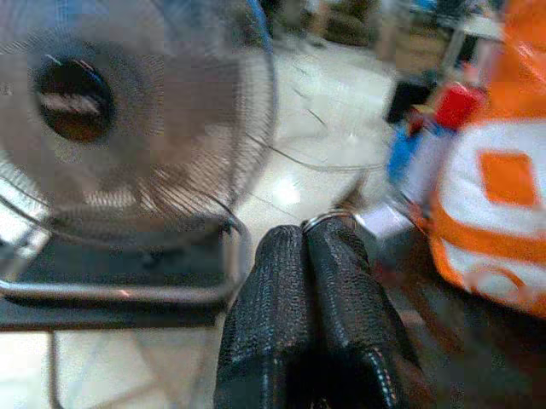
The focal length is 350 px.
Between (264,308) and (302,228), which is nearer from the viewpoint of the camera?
(264,308)

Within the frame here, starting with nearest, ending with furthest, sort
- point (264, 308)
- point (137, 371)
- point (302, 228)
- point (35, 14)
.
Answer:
1. point (264, 308)
2. point (302, 228)
3. point (35, 14)
4. point (137, 371)

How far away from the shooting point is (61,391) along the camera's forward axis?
2.421ft

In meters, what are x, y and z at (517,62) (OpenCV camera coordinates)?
(0.242, -0.137, 0.343)

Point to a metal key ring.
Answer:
(329,215)

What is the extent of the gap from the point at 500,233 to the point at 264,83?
0.963ft

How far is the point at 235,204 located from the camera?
46.7 centimetres

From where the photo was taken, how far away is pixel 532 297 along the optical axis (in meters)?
0.35

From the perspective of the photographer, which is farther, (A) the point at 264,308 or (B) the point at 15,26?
(B) the point at 15,26

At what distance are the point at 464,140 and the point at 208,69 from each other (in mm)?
305

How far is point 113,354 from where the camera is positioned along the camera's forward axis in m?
0.82

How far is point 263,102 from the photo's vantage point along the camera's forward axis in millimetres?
392

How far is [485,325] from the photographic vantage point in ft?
1.30

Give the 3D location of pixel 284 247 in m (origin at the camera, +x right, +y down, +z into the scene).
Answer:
(0.003, 0.011, 0.079)

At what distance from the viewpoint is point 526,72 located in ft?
1.09

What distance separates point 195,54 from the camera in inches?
14.47

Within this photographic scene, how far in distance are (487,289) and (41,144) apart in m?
0.52

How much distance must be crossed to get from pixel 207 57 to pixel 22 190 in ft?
0.91
